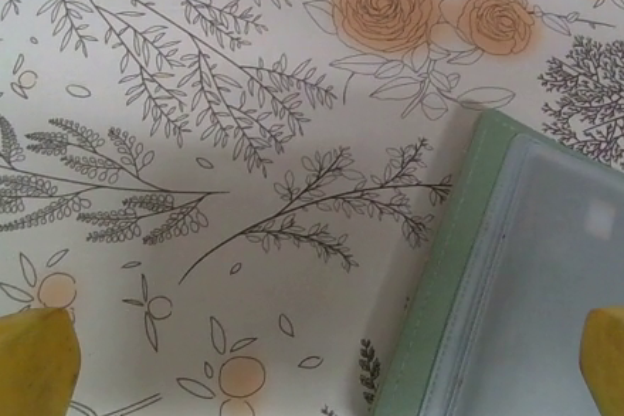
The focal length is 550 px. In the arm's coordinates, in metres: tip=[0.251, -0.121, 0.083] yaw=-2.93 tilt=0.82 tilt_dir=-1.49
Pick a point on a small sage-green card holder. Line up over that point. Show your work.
Small sage-green card holder: pixel (550, 236)
Where the gripper would land: (315, 332)
Gap right in the image ≈ 0.076 m
Gap up in the image ≈ 0.029 m
Image right, in the arm's axes = (cos(yaw), sin(yaw)) = (cos(-2.93), sin(-2.93)) = (-0.978, -0.210)
Image up, in the arm's axes = (-sin(yaw), cos(yaw)) = (0.210, -0.978)
Move = gap right × image right + gap up × image up = 0.076 × (-0.978, -0.210) + 0.029 × (0.210, -0.978) = (-0.068, -0.044) m
Target = tip + move = (0.251, -0.121) + (-0.068, -0.044) = (0.183, -0.165) m
Length of the move = √((-0.068)² + (-0.044)²) = 0.081 m
Lined up already (within 0.02 m)? 0.081 ≥ 0.02, so no
